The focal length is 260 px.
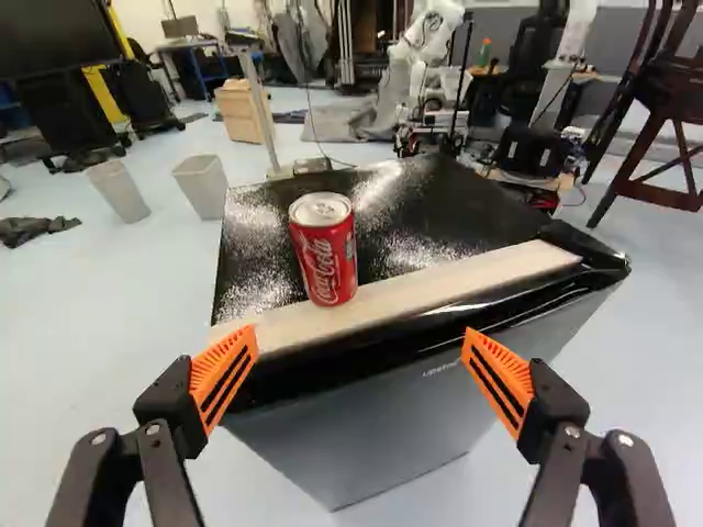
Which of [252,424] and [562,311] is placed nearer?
[252,424]

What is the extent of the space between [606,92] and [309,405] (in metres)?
3.521

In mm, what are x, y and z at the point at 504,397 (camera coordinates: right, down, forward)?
(72, 62, 132)

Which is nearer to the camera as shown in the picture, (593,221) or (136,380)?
(136,380)

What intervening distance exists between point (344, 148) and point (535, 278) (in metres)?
3.041

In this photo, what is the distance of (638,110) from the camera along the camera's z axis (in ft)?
8.405

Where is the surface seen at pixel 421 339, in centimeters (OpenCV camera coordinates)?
(6.1, 6.8, 27.2)

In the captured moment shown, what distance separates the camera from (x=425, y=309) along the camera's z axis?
0.912 feet

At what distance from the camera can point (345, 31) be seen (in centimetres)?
416.2

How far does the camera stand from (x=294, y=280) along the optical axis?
0.319 m

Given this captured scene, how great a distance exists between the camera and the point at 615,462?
0.092 meters

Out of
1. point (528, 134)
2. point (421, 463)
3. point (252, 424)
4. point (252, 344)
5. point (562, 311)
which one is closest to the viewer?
point (252, 344)

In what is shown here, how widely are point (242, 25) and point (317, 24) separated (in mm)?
1671

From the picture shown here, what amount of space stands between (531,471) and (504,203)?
87.4 cm

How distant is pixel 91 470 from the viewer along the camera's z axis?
3.37 inches

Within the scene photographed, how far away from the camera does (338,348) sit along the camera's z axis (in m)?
0.257

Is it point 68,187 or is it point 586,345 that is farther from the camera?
point 68,187

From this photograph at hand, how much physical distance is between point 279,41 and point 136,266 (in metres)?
6.531

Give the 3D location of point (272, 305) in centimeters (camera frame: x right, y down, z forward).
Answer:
(-9.9, 3.5, 29.2)

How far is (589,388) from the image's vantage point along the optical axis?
3.190 ft

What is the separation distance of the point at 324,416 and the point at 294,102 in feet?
18.747

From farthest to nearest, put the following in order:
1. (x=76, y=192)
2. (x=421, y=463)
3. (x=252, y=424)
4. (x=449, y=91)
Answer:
(x=76, y=192) → (x=449, y=91) → (x=421, y=463) → (x=252, y=424)

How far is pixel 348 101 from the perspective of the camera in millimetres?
4420
